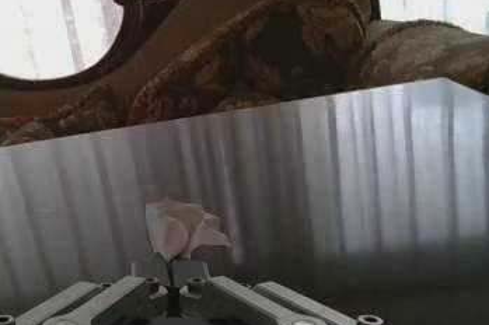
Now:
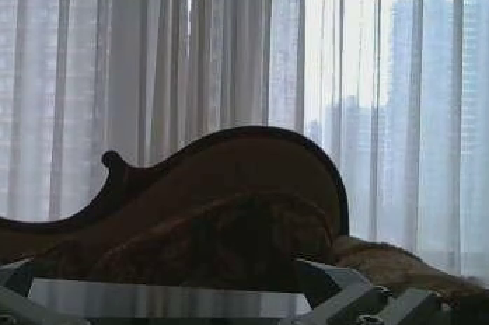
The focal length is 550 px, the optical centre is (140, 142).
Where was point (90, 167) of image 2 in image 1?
[102, 8]
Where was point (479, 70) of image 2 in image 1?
out of view
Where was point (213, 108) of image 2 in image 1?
out of view
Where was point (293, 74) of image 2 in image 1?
out of view
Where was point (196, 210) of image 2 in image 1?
[221, 28]
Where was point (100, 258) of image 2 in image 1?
[134, 97]
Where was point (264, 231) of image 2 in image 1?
[293, 34]
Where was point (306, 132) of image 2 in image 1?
out of view
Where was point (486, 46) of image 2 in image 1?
out of view
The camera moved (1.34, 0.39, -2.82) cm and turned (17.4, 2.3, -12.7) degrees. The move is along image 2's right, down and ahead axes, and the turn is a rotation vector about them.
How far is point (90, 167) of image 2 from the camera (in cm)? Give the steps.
Match in image 1: (102, 8)
Lens distortion: small
Without the rotation = (102, 8) rotated by (-17.4, -2.3, 12.7) degrees = (93, 169)
Parallax in x = 93 − 90 = 3 px, too small to triangulate
Estimated depth ≈ 252.1 cm
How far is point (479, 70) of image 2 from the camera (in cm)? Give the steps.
Match in image 1: out of view, so can't triangulate
Estimated depth ≈ 245.3 cm
